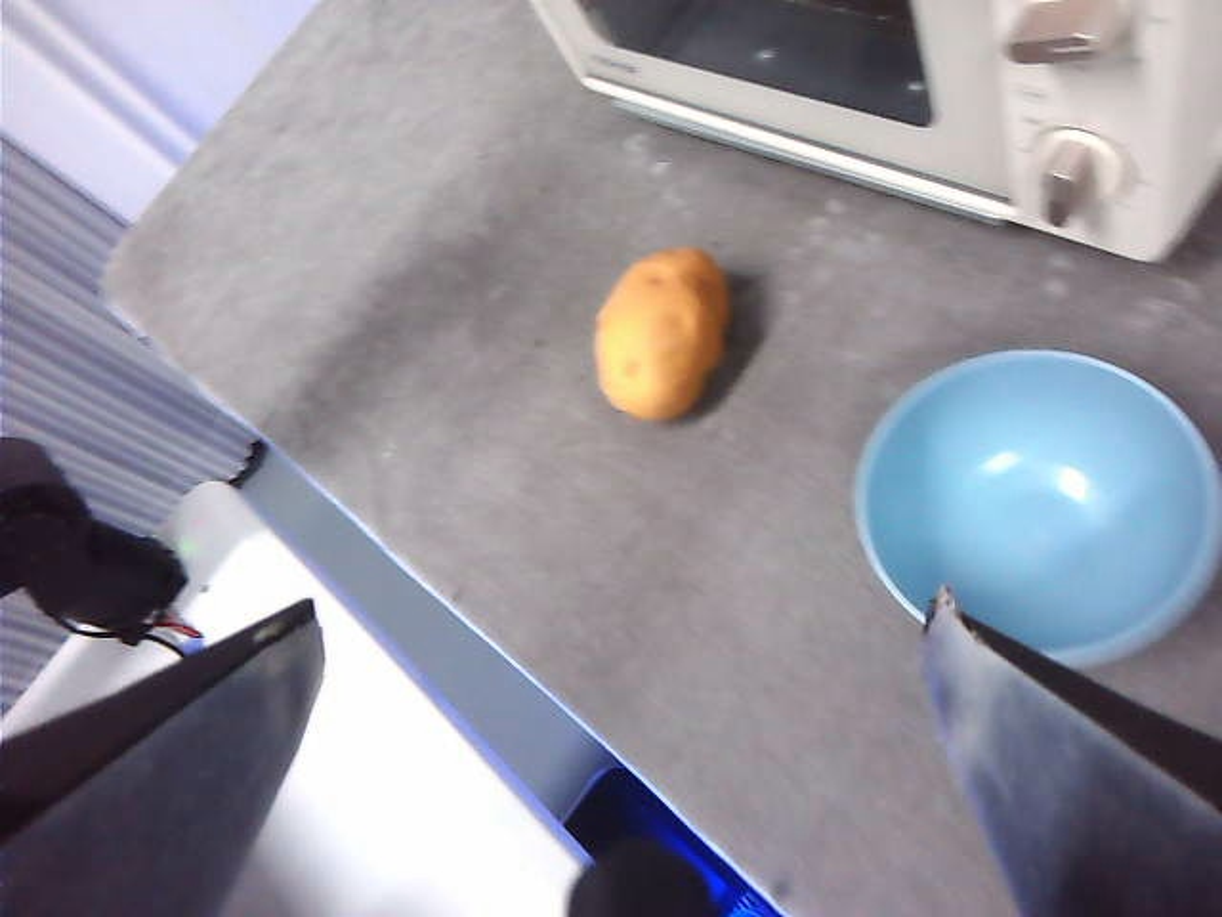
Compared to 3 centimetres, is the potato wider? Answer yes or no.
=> Yes
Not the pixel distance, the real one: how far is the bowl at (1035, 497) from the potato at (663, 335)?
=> Roughly 18.3 centimetres
